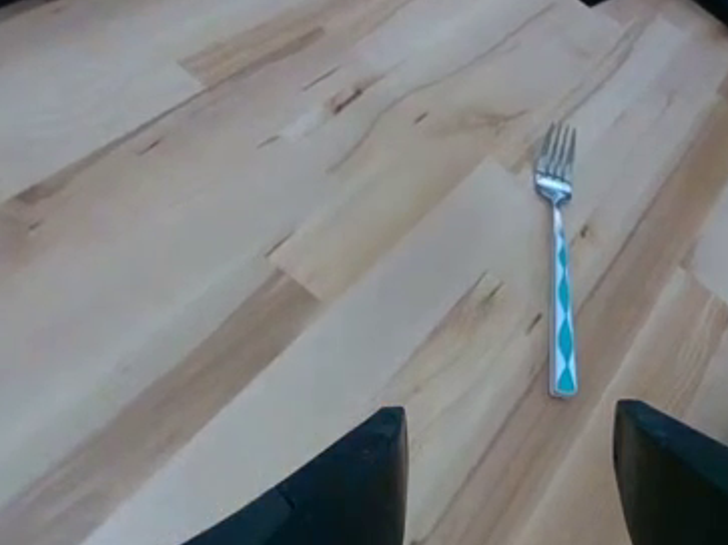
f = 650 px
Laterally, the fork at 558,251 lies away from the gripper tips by 2 in right.
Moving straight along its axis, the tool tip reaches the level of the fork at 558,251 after 10 in.
